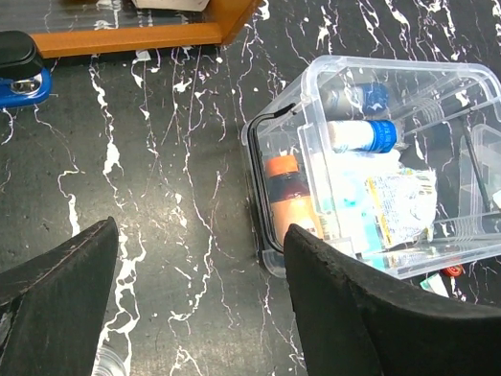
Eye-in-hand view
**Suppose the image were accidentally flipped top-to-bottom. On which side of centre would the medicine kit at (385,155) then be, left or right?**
Right.

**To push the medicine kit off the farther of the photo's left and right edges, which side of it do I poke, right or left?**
Right.

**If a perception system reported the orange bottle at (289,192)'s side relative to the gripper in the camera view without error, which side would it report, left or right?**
Right.

